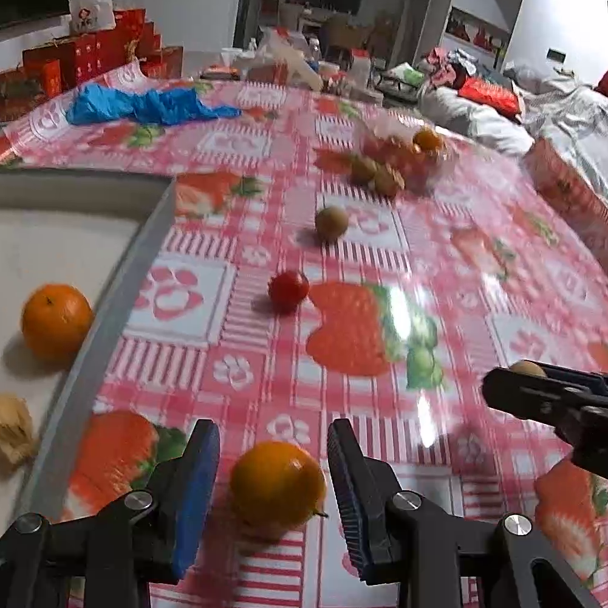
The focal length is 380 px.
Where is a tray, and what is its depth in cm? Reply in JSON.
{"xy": [28, 229], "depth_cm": 22.8}
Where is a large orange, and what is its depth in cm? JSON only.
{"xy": [55, 319], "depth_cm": 14.8}
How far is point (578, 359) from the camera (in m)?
0.233
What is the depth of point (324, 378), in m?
0.189
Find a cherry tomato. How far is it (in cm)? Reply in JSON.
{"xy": [288, 289], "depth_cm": 20.7}
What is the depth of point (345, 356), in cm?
20.0
